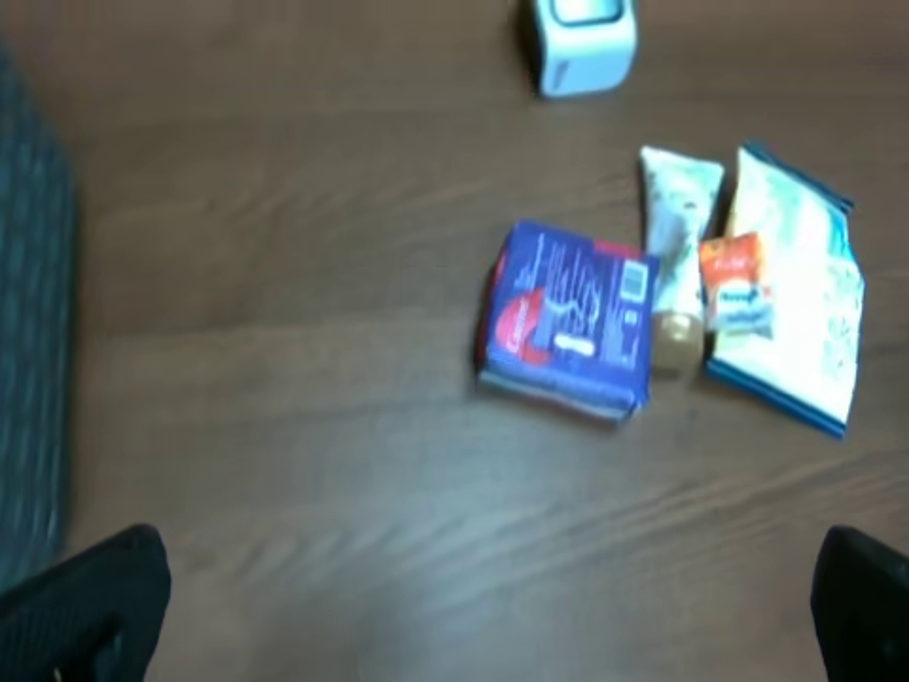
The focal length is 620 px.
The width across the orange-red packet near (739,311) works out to 0.045 m.
